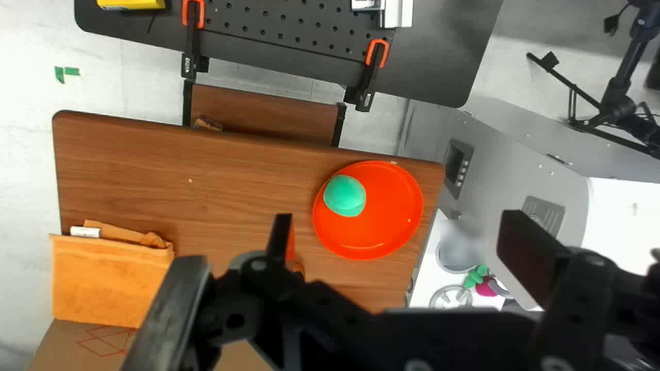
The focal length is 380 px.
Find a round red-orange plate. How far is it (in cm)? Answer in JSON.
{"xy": [363, 237], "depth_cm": 66.4}
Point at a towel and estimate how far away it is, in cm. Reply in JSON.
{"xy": [109, 272], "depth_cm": 60.5}
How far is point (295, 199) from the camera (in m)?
0.619
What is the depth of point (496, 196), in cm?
77.2
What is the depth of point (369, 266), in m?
0.696
